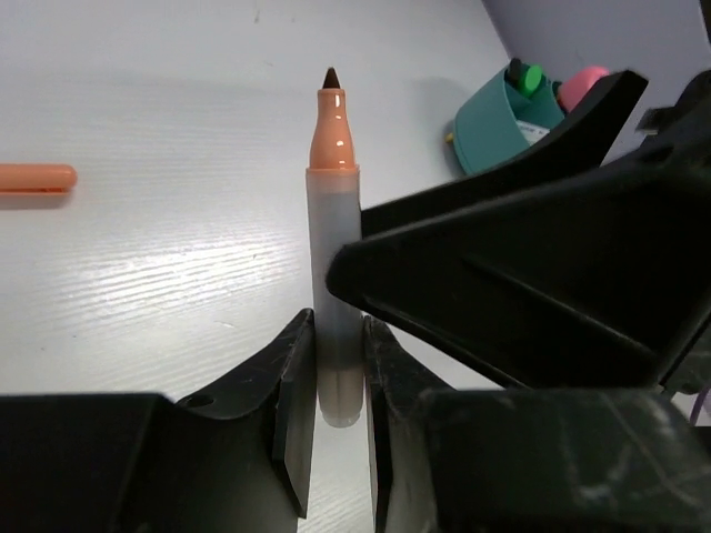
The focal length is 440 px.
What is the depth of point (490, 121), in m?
0.445
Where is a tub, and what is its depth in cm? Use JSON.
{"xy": [489, 128], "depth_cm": 44.7}
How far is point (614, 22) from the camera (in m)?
0.632
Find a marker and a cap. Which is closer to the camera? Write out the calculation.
Marker: at (331, 255), depth: about 12.2 cm
Cap: at (33, 178), depth: about 24.5 cm
Depths: 12.2 < 24.5
Closer to the camera: marker
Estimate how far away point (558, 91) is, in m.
0.445
